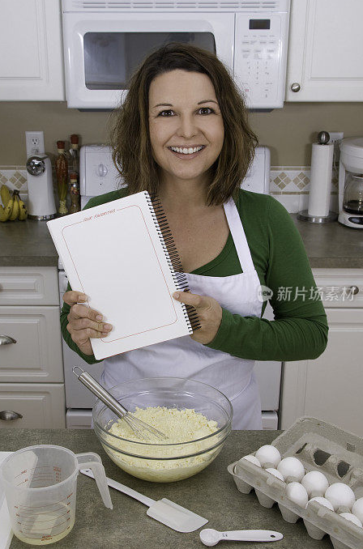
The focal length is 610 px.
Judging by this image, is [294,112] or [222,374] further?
[294,112]

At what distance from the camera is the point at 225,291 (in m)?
1.36

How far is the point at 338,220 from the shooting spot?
2.56 m

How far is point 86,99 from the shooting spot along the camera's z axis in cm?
224

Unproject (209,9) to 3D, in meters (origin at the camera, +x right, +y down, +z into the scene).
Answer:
(0.10, -0.92, 2.17)

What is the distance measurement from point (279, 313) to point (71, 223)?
1.79ft

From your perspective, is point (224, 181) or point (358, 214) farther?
point (358, 214)

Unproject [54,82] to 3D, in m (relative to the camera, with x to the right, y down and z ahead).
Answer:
(-0.47, -0.71, 2.29)

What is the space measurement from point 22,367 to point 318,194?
1.37 metres

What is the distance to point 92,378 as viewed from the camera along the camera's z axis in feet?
3.20

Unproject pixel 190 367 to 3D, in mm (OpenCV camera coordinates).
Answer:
(19, 208, 1369)

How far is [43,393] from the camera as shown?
2.31 m

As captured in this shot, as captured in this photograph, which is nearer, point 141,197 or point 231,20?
point 141,197

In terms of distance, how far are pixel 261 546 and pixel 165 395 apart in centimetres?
36

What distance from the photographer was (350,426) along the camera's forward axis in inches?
91.7

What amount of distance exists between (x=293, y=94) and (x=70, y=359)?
50.6 inches

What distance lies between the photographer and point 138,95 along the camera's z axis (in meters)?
1.31

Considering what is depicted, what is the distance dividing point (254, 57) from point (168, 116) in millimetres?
1078

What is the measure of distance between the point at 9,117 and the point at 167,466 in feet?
6.94

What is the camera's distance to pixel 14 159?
106 inches

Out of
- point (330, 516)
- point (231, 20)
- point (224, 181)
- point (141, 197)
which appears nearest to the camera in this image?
point (330, 516)

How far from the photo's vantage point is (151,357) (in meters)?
1.38

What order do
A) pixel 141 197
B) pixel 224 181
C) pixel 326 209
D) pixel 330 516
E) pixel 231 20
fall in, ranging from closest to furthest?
pixel 330 516
pixel 141 197
pixel 224 181
pixel 231 20
pixel 326 209
